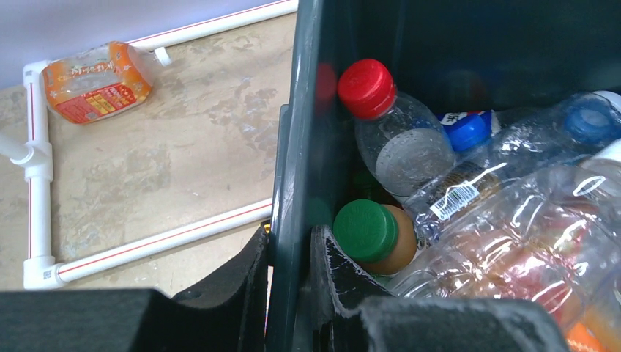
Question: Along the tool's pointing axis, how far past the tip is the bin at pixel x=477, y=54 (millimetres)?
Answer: about 128 millimetres

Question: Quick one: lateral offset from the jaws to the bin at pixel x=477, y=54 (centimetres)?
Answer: right 12.0 centimetres

